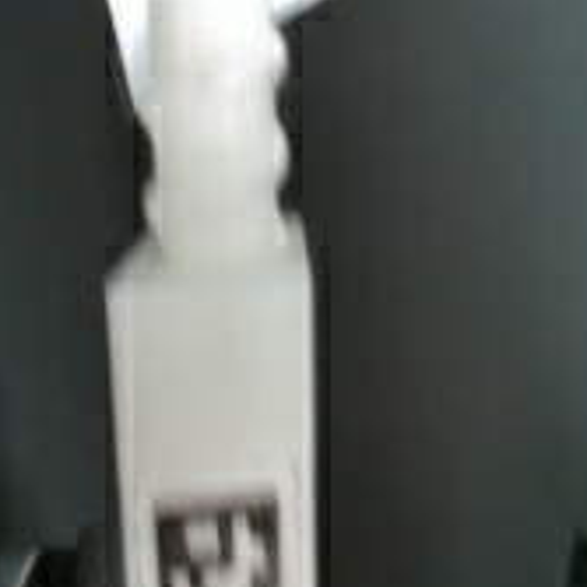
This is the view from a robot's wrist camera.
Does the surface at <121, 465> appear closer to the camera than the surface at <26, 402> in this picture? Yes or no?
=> Yes.
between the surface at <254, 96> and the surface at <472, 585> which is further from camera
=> surface at <472, 585>
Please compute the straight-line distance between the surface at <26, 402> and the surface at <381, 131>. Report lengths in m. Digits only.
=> 0.080
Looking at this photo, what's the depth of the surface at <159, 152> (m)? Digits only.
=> 0.088
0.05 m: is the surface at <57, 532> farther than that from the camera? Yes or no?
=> Yes.
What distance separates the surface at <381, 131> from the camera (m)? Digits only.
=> 0.111
